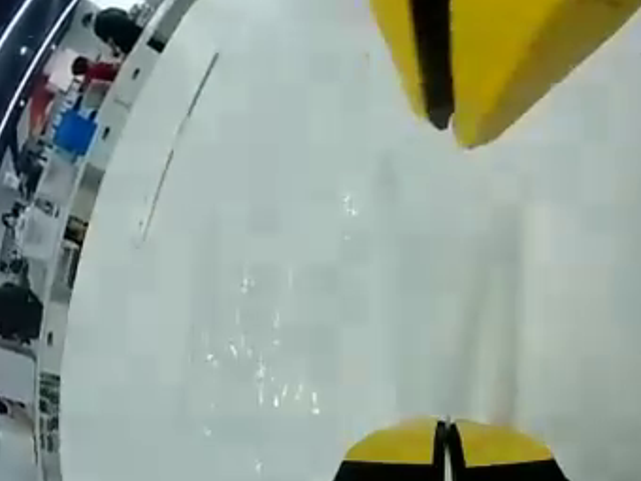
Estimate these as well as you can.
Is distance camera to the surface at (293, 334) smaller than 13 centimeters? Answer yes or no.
no

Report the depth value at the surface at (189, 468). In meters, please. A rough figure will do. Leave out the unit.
0.28

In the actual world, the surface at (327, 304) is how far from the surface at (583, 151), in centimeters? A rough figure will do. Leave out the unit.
15

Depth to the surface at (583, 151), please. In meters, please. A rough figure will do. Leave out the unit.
0.13

